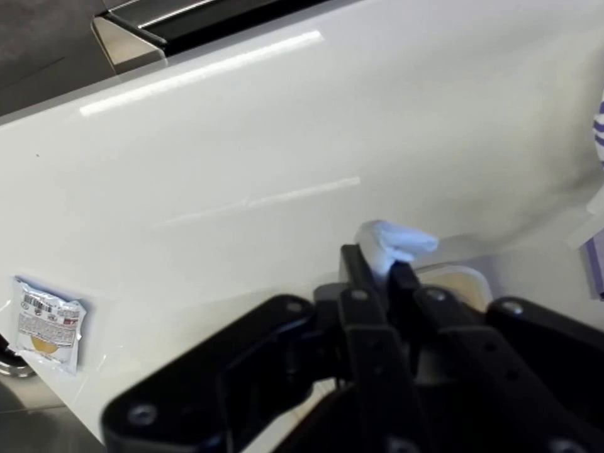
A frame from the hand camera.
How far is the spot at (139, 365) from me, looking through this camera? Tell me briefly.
Estimated at 18.0 inches.
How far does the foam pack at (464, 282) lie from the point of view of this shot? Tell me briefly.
Approximately 13.0 inches.
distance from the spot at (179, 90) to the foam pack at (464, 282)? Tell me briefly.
My estimate is 9.2 inches.
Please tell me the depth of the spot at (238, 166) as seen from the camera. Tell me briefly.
That's 12.7 inches.
